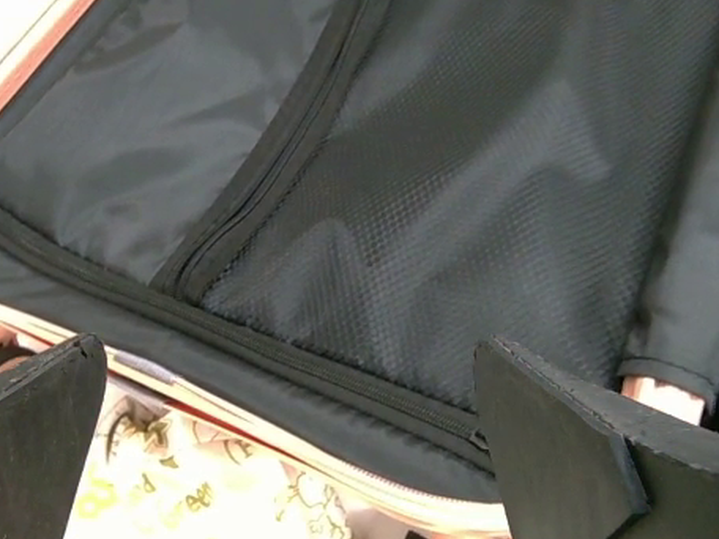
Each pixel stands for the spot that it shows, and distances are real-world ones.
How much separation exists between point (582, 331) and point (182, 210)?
0.731 ft

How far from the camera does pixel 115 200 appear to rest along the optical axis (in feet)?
1.142

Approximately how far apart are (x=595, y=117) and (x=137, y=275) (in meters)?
0.259

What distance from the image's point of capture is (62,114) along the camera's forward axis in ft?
1.177

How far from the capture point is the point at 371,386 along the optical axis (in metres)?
0.278

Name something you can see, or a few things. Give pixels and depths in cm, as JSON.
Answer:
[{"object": "patterned paper bag", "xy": [196, 522], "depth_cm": 31.1}]

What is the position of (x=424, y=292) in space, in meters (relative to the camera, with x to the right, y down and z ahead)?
(0.031, 0.011, 0.300)

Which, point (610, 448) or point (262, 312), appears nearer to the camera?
point (610, 448)

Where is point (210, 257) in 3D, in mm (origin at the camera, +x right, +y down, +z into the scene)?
(-81, -6, 329)

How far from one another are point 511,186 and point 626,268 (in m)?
0.069

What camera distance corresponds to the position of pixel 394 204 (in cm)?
33.0

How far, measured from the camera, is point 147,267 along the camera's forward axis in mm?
333

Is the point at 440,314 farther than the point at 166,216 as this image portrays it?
No

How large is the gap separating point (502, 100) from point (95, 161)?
0.237 metres

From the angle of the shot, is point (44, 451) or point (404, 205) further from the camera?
point (404, 205)

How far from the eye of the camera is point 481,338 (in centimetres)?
28.3

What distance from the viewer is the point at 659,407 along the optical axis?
0.239 m

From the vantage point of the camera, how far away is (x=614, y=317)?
0.904 feet
